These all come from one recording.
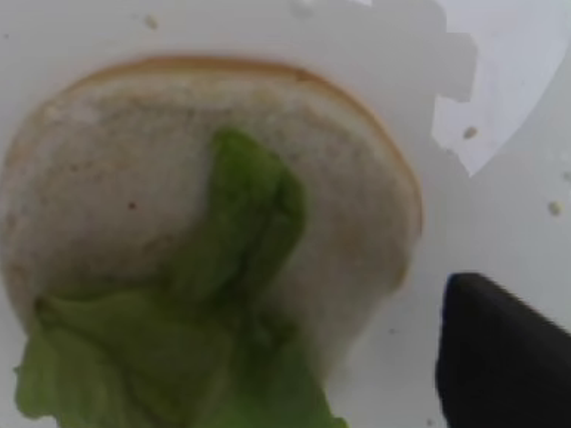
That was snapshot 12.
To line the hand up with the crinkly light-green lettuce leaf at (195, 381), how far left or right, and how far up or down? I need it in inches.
Adjust 0.1 inches right and 0.8 inches down.
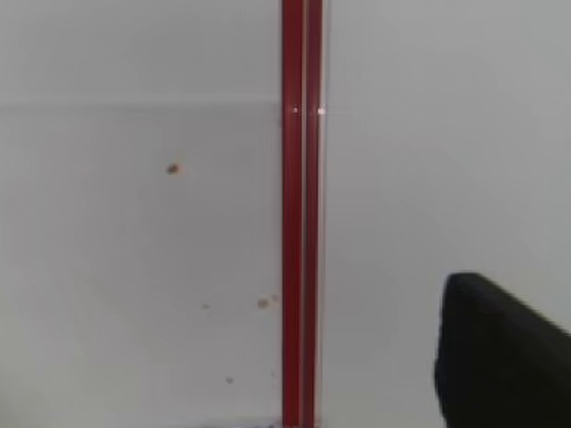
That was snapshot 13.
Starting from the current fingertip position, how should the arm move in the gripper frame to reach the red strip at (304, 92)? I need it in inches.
1.2 inches right, 0.5 inches up and 3.4 inches forward to get there.
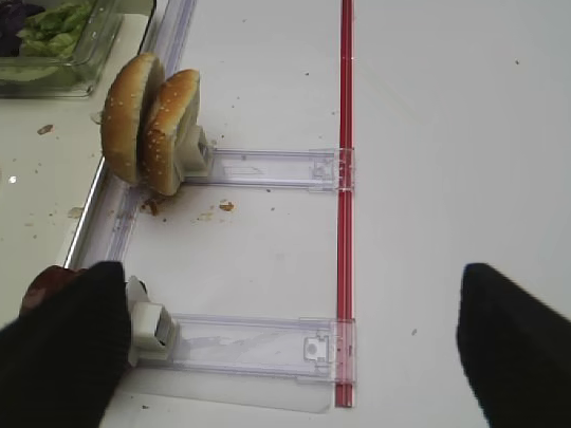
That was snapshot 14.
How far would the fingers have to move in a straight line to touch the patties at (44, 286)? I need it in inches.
8.4 inches.
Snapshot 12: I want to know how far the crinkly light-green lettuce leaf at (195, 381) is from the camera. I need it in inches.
Estimated at 5.4 inches.
